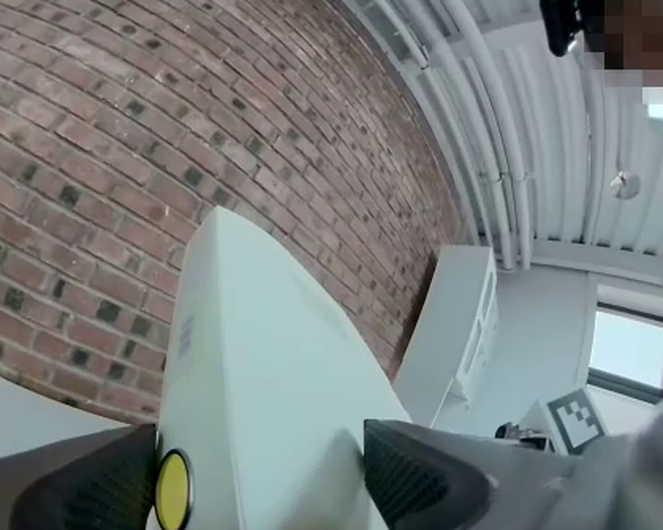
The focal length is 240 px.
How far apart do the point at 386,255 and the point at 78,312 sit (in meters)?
1.042

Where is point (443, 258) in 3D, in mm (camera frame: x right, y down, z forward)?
(607, -47, 1307)

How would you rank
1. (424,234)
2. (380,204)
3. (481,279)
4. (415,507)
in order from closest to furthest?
(415,507), (380,204), (481,279), (424,234)

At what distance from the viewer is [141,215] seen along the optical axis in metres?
0.399

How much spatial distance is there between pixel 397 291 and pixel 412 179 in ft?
1.820

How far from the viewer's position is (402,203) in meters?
1.132

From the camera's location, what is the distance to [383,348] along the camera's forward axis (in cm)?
108.1

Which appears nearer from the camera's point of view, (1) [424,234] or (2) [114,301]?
(2) [114,301]

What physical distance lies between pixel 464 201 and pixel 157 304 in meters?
2.123

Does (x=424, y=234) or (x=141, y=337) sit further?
(x=424, y=234)

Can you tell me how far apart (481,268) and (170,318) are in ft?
4.298

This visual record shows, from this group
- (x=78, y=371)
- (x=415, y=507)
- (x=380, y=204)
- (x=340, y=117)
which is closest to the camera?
(x=415, y=507)

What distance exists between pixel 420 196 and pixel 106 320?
1374 millimetres

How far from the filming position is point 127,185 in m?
0.377

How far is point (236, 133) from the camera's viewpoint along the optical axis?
55.5 cm

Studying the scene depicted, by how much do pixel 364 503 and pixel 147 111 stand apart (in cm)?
68.9

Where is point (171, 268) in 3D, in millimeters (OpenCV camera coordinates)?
(-341, -5, 444)

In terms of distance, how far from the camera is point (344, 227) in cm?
84.1

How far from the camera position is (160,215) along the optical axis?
429mm

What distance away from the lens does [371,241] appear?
3.138 feet

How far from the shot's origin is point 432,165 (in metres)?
1.405

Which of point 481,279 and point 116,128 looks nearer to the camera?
point 116,128

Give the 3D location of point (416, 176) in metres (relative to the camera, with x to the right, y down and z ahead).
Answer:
(0.442, -0.456, 1.244)
